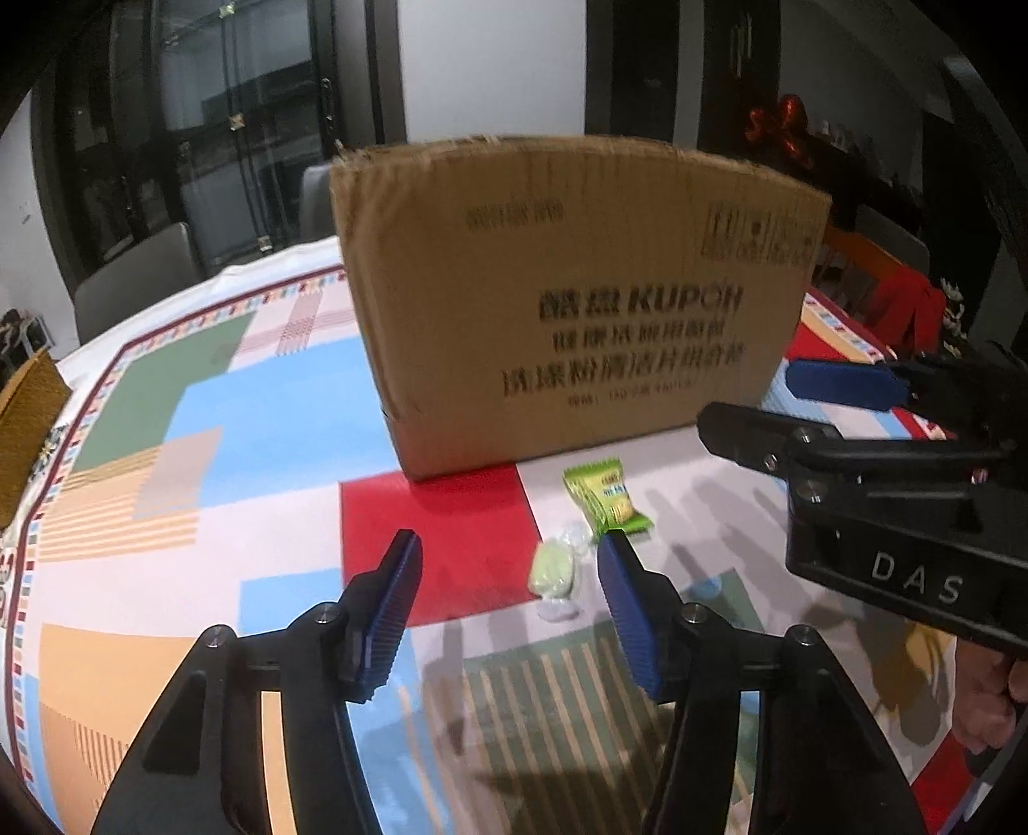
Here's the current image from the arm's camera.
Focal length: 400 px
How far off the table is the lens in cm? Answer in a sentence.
The camera is 16.7 cm above the table.
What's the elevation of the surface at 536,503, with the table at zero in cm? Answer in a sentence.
The surface at 536,503 is 0.0 cm above the table.
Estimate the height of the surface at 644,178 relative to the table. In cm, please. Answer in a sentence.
Relative to the table, the height of the surface at 644,178 is 14.5 cm.
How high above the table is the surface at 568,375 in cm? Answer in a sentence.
The surface at 568,375 is 5.9 cm above the table.
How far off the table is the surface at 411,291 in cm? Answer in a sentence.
Measured up from the table, the surface at 411,291 is at 10.8 cm.
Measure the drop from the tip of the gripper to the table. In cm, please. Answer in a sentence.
The tool tip's height over the table is 4.7 cm.
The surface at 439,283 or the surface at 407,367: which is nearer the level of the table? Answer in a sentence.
The one that's lower is the surface at 407,367.
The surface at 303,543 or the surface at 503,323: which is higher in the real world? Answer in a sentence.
Of the surface at 303,543 and the surface at 503,323, the surface at 503,323 is higher.
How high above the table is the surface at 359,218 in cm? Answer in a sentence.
Measured up from the table, the surface at 359,218 is at 13.7 cm.
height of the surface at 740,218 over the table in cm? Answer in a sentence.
The surface at 740,218 is 13.3 cm above the table.
